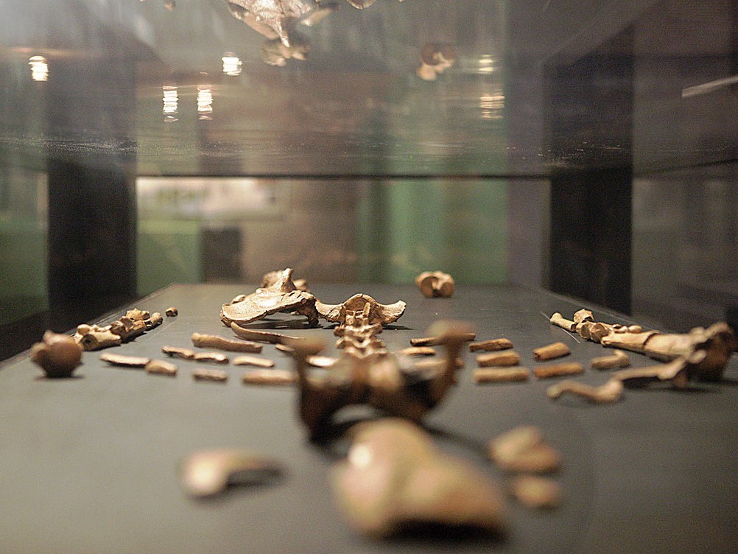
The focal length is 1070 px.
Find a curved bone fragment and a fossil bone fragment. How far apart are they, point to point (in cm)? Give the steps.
Curved bone fragment: at (410, 483), depth ≈ 47.0 cm
Fossil bone fragment: at (373, 382), depth ≈ 57.7 cm
Difference across the image ≈ 3.7 cm
Depth difference = 57.7 - 47.0 = 10.7 cm
Total distance = √(difference across the image² + depth difference²) = √(3.7² + 10.7²) = 11.3 cm
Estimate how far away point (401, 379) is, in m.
0.577
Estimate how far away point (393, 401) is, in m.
0.580
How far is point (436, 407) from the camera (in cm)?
59.9
